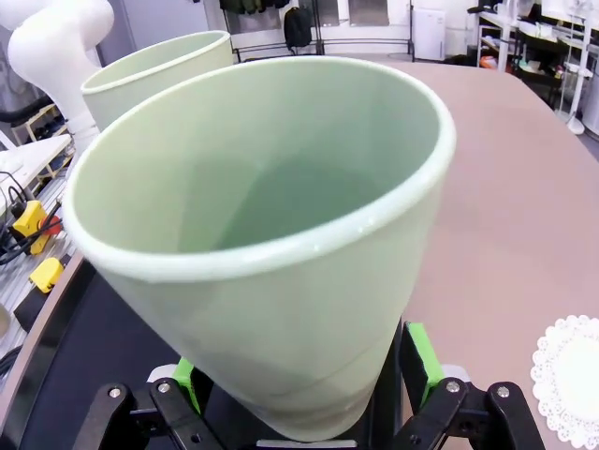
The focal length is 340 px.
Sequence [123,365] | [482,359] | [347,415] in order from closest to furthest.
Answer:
[347,415] < [482,359] < [123,365]

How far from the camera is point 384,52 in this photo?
3317mm

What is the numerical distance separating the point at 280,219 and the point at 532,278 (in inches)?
7.81

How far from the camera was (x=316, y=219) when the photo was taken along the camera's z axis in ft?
0.428

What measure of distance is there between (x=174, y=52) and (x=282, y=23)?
153.04 inches

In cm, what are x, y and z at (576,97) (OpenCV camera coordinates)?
(203.9, -103.5, 175.6)

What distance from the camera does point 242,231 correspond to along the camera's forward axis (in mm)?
131

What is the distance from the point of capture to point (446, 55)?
123.66 inches

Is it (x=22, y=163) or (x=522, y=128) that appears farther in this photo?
(x=22, y=163)

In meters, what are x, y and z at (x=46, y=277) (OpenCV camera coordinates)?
(-0.407, 0.064, 0.428)

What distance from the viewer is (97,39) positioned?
0.450 metres

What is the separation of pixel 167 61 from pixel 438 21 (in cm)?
371.2

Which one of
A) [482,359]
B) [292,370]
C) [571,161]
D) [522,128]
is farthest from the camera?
[522,128]

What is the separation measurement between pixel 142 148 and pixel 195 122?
1.9cm

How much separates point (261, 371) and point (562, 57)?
2934 mm

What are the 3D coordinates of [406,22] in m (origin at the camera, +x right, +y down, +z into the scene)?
(1.131, -2.297, 3.020)

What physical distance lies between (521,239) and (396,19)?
3.718m

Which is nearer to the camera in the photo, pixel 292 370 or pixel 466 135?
pixel 292 370

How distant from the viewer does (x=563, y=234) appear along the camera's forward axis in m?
0.232

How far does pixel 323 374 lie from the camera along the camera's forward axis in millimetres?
73

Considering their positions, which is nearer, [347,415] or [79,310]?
[347,415]

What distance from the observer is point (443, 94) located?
443 millimetres

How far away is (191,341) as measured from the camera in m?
0.064
